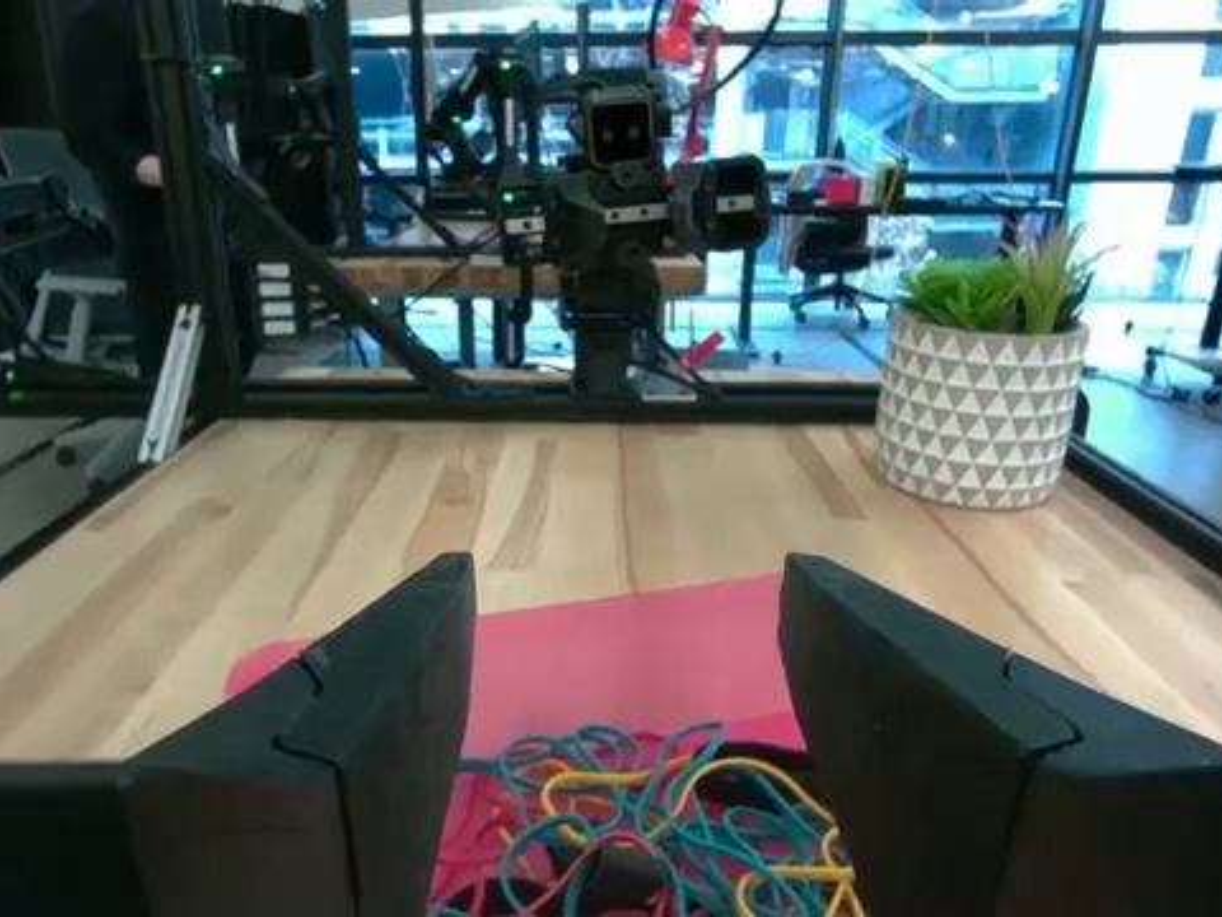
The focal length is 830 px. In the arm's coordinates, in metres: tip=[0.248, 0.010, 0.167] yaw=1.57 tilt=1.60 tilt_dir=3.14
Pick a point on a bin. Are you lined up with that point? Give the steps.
Bin: at (594, 668)
Going straight down, the gripper lands: below the picture
Error right in the picture ≈ -0.006 m
Error up in the picture ≈ 0.208 m
Picture right, in the arm's axes = (cos(yaw), sin(yaw)) = (cos(1.57), sin(1.57)) = (0.001, 1.000)
Picture up, in the arm's axes = (-sin(yaw), cos(yaw)) = (-1.000, 0.001)
Move = error right × picture right + error up × picture up = -0.006 × (0.001, 1.000) + 0.208 × (-1.000, 0.001) = (-0.208, -0.006) m
Target = tip + move = (0.248, 0.010) + (-0.208, -0.006) = (0.040, 0.004) m
Distance to move = √((-0.208)² + (-0.006)²) = 0.208 m
Lined up (within 0.02 m)? 0.208 ≥ 0.02, so no
